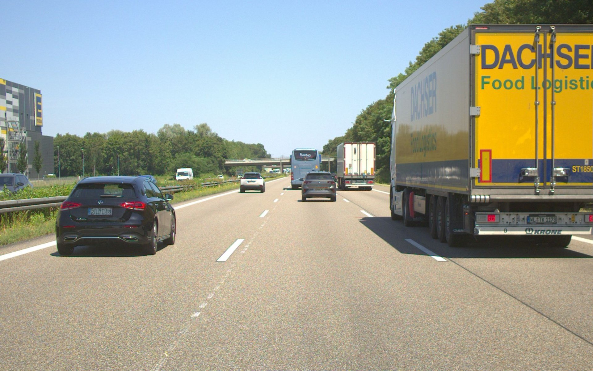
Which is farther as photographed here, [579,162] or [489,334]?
[579,162]

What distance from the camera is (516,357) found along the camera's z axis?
8.73 metres

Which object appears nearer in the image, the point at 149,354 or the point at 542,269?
the point at 149,354

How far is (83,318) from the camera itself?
437 inches

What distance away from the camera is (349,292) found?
1340 centimetres

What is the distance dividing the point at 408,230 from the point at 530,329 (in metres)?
16.6

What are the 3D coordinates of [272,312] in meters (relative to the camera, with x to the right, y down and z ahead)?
(-0.24, 1.41, 11.56)

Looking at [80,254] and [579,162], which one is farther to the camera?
[80,254]

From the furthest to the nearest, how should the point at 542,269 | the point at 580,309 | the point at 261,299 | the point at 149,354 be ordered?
1. the point at 542,269
2. the point at 261,299
3. the point at 580,309
4. the point at 149,354

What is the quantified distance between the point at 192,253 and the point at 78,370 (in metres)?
11.4

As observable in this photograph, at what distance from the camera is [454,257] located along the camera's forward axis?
1877 cm

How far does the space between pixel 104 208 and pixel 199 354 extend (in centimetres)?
871

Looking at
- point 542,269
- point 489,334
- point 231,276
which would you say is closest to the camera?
point 489,334

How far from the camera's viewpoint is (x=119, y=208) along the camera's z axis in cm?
1721

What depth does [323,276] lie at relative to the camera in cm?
1543

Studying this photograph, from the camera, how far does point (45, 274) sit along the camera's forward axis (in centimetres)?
1585

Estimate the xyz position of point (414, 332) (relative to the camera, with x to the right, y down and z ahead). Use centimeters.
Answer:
(115, 143, 1009)

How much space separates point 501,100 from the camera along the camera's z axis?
16636 mm

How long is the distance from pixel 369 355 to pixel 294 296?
164 inches

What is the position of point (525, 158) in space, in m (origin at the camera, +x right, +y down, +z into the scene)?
(3.69, -0.37, 16.89)

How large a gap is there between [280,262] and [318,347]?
855 centimetres

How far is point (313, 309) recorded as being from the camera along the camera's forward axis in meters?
11.8

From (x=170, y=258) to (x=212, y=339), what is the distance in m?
9.33
